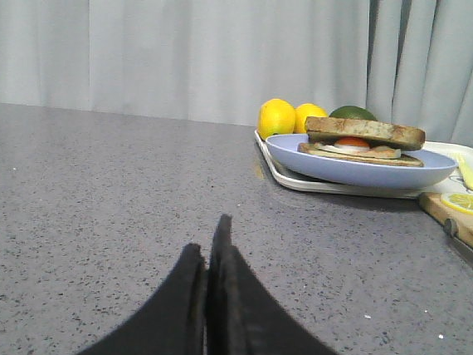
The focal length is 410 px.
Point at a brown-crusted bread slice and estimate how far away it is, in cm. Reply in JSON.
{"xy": [364, 130], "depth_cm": 48.3}
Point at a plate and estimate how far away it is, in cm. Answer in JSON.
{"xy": [348, 165], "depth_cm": 41.7}
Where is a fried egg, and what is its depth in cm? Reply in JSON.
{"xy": [353, 142], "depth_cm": 50.0}
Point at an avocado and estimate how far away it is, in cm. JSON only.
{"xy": [351, 112], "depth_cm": 66.0}
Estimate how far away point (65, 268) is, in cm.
28.7
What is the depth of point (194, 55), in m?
0.745
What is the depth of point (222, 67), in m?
0.755
